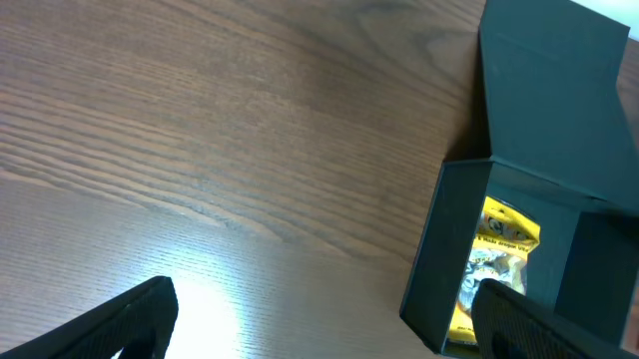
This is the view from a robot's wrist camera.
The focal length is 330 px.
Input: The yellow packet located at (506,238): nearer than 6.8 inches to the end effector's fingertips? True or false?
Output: False
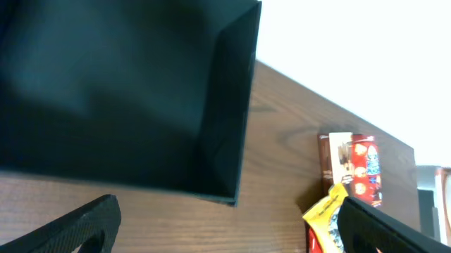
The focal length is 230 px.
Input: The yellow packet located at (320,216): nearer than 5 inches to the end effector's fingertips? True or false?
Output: False
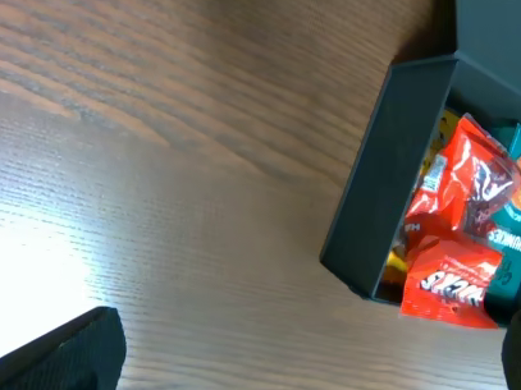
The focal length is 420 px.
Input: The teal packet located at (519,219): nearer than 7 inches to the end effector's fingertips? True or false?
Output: False
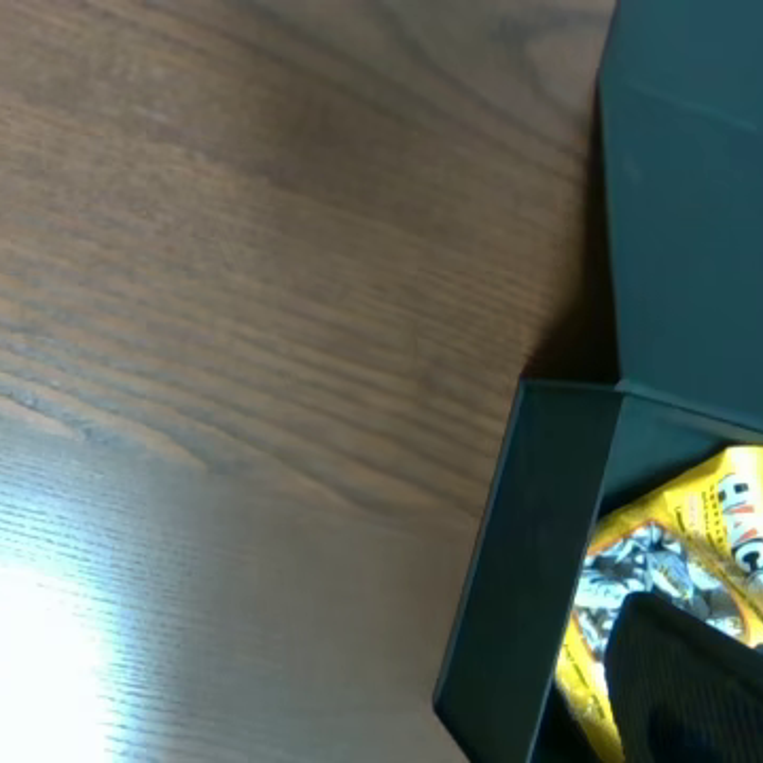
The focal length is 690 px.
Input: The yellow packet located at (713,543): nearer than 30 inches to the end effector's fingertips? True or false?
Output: True
